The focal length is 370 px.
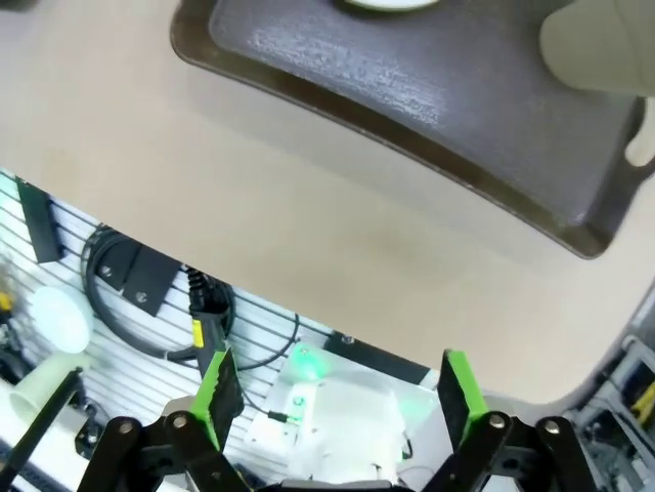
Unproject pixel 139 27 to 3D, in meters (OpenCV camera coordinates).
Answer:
(-0.151, -0.183, 0.229)

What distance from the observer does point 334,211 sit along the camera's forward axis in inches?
11.17

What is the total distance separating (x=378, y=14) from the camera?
0.224 meters

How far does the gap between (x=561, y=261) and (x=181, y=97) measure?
13.84 inches

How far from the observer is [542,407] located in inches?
59.06

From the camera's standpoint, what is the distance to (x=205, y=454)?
8.0cm

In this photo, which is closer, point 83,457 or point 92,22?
point 92,22

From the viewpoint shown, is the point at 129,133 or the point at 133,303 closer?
the point at 129,133

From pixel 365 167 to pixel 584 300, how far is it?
25.6cm

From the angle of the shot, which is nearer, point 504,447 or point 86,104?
point 504,447

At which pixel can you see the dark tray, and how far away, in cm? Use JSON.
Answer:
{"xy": [430, 103], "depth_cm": 24.7}

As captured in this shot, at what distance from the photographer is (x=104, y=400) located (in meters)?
0.569

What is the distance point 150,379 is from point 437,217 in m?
0.513

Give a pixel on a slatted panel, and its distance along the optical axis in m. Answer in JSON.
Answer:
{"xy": [141, 378], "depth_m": 0.541}

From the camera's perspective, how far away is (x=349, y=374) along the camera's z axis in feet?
1.636

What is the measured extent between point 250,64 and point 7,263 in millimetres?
578

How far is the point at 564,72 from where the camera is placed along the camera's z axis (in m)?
0.208

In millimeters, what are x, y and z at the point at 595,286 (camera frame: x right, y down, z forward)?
(264, 29, 300)

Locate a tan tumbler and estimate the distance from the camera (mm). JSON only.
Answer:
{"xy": [594, 46], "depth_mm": 154}

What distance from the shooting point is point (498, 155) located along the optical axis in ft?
0.846
